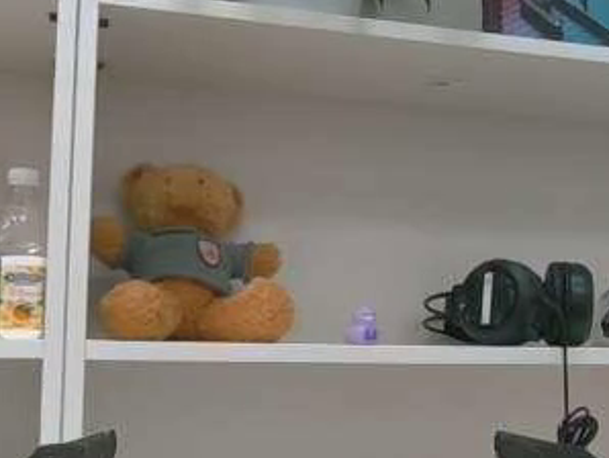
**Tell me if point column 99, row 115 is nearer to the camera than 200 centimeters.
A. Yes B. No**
A

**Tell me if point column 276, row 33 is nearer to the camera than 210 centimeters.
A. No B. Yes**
B

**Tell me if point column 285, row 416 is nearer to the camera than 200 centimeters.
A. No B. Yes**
B

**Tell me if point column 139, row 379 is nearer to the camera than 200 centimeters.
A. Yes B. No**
A

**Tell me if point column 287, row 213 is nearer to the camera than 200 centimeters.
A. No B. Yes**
B

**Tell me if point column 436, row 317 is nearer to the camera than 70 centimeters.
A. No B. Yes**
A

